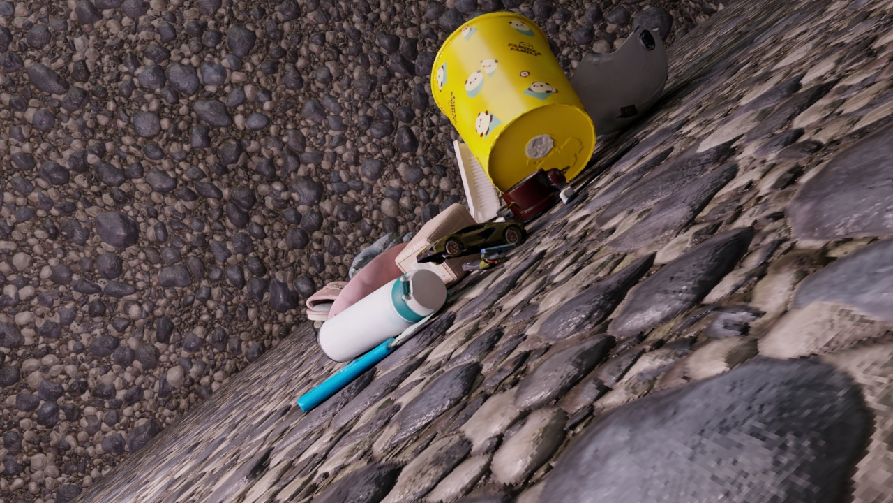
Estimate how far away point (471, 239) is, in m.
0.823
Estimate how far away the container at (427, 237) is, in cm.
94.6
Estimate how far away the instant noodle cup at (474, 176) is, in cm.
123.8
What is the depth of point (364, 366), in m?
0.756
